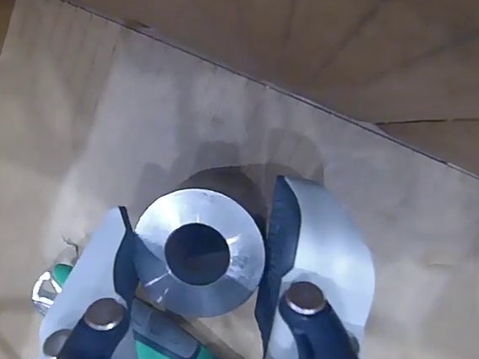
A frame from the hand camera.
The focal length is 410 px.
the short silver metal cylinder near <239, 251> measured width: 0.036 meters
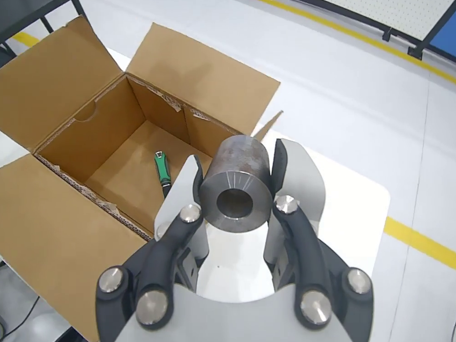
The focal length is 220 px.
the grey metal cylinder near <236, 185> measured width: 0.035 meters
